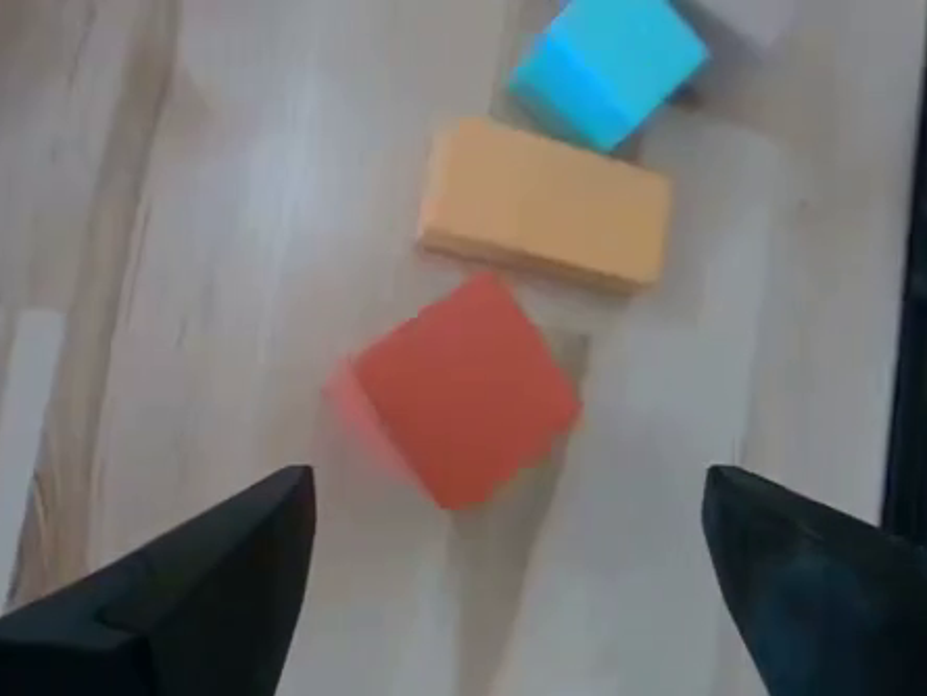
How wide does the hand have to open to take the orange block at 545,203? Tell me briefly. About 3.1 cm across.
Figure out the length of the orange block at 545,203. Tell me briefly. 6.1 cm.
From this vantage point, how far off is the orange block at 545,203? Tell me briefly. About 16.0 cm.
how far apart the red block at 462,391 and the orange block at 545,203
Tell me briefly. roughly 7.2 cm
Tell me: the red block at 462,391 or the light blue block at 606,61, which is nearer the camera? Tell me briefly. The red block, by the look of it.
